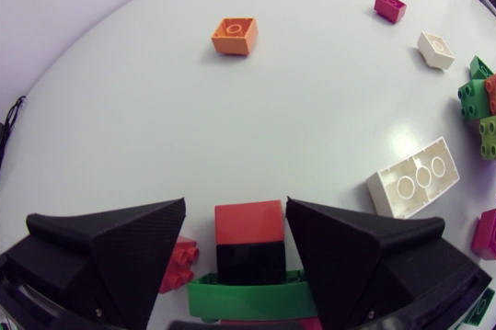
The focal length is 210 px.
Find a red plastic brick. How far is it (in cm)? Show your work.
Location: (248, 222)
Endpoints: (215, 225), (282, 220)
Apparent size = √((282 − 215)² + (225 − 220)²) = 67 px
Real size ≈ 3.3 cm
Distance = focal length × real size / apparent size = 210 × 3.3 / 67 = 10.3 cm
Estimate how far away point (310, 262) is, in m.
0.081
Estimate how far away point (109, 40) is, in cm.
26.9
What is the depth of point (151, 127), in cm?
16.7
